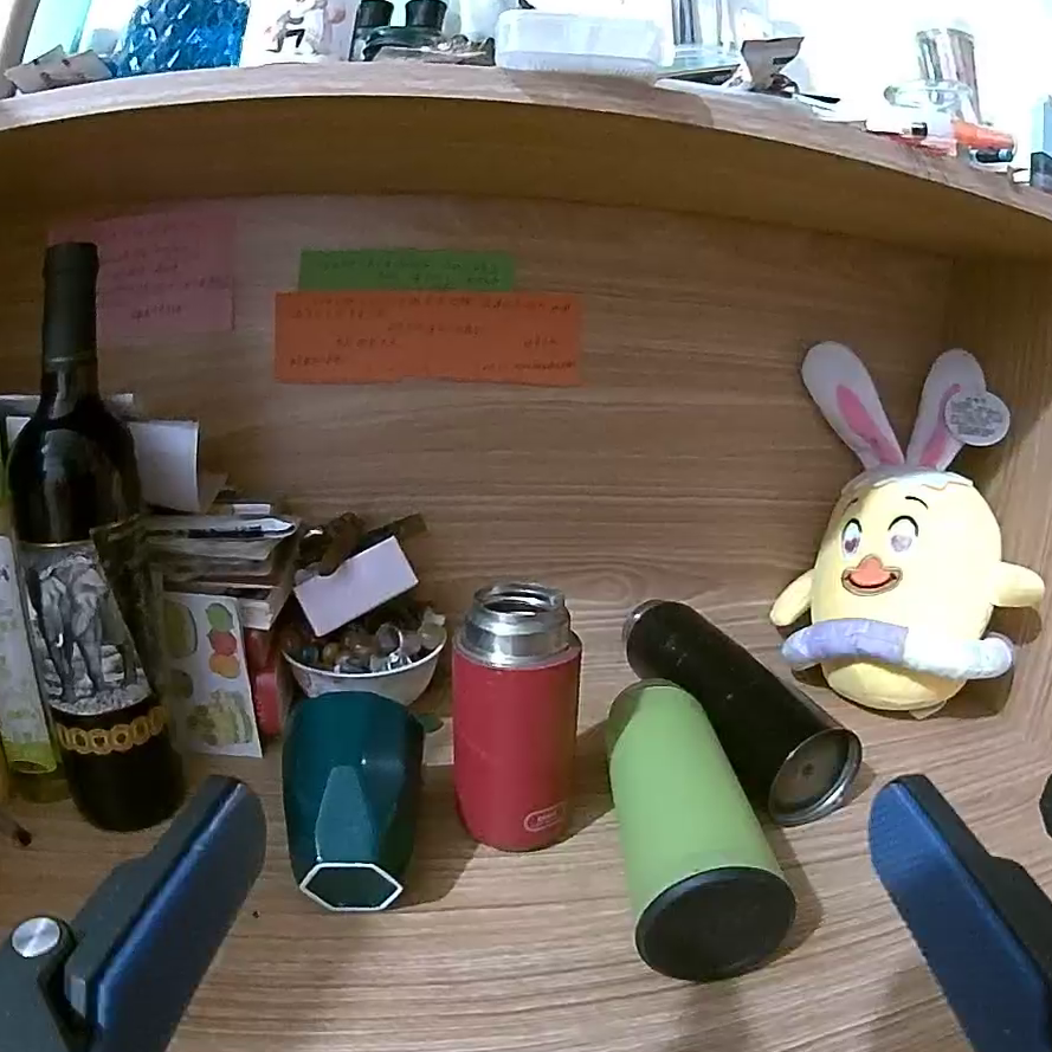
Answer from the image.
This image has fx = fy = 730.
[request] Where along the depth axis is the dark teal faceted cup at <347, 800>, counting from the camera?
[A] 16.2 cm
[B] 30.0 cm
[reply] [B] 30.0 cm
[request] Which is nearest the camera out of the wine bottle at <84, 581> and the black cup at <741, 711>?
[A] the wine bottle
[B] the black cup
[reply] [A] the wine bottle
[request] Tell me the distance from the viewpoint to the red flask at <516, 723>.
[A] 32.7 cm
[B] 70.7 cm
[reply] [A] 32.7 cm
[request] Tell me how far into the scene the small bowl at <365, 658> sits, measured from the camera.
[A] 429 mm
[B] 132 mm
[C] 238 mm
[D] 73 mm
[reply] [A] 429 mm
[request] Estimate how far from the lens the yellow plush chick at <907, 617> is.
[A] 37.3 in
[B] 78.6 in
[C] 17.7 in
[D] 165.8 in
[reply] [C] 17.7 in
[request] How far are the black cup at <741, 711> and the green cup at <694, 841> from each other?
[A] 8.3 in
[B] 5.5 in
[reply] [B] 5.5 in
